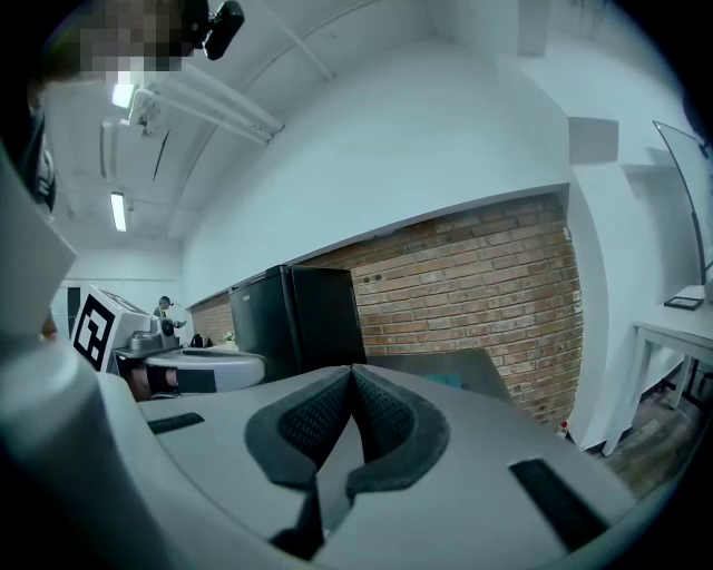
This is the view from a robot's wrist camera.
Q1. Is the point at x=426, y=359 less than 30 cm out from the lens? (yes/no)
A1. No

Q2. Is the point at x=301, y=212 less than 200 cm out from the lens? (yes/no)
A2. Yes

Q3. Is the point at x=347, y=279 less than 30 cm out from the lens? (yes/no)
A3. No

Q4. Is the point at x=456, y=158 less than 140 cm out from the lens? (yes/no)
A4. Yes

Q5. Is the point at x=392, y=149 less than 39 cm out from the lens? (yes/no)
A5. No

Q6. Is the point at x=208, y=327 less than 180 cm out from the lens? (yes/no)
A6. No

